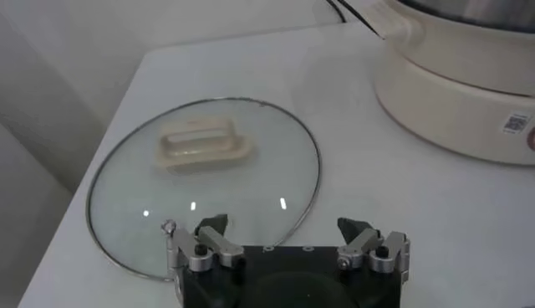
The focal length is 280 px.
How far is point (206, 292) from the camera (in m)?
0.127
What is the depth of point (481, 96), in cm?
27.0
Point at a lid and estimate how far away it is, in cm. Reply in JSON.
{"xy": [221, 157], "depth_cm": 31.5}
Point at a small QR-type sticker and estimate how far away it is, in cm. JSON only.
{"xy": [517, 121], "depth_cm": 26.7}
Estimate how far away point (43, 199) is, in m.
0.621
